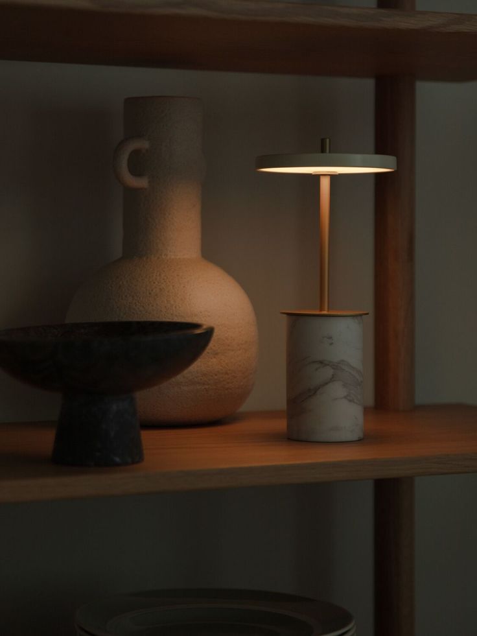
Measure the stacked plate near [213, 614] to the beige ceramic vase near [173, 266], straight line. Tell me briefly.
Approximately 0.36 m.
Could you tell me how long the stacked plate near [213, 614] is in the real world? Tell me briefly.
Approximately 0.28 m.
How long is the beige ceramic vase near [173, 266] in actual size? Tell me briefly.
0.32 m.
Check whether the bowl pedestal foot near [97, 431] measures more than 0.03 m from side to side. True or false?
true
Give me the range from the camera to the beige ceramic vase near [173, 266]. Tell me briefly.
Somewhere near 1.54 m.
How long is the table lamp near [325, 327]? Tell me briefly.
0.28 m or so.
